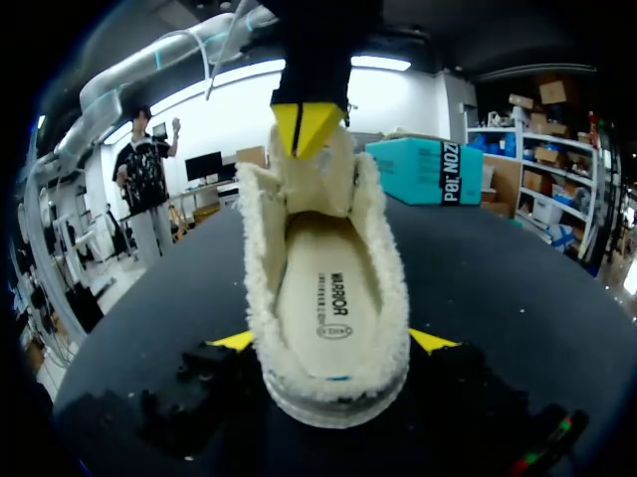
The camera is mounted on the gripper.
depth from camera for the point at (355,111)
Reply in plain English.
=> 107.3 inches from the camera.
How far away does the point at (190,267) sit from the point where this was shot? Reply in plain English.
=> Somewhere near 9.0 inches.
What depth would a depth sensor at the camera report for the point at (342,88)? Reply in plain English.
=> The point at (342,88) sits about 3.8 inches away.
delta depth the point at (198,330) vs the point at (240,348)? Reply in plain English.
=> Looks like 2.0 inches.
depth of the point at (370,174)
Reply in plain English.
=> 4.7 inches.
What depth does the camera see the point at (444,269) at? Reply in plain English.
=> Its depth is about 7.4 inches.
